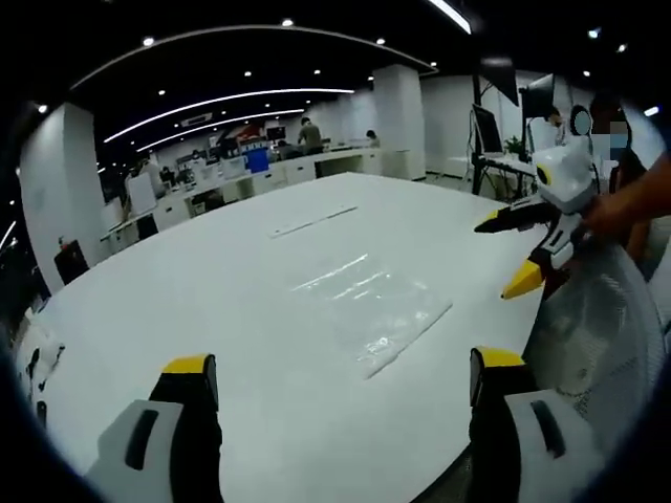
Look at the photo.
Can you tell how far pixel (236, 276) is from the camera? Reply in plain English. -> The camera is separated from pixel (236, 276) by 42.9 cm.
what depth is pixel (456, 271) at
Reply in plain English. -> The depth of pixel (456, 271) is 36.7 cm.
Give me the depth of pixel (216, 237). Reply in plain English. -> From the lens, pixel (216, 237) is about 64.6 cm away.
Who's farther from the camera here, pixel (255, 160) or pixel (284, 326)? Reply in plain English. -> Of pixel (255, 160) and pixel (284, 326), the one sitting further away is pixel (255, 160).
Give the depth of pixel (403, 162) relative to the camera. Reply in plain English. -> Pixel (403, 162) has a depth from the camera of 415.2 cm.
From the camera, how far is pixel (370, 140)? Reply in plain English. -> The photo places pixel (370, 140) at a depth of 469.4 cm.
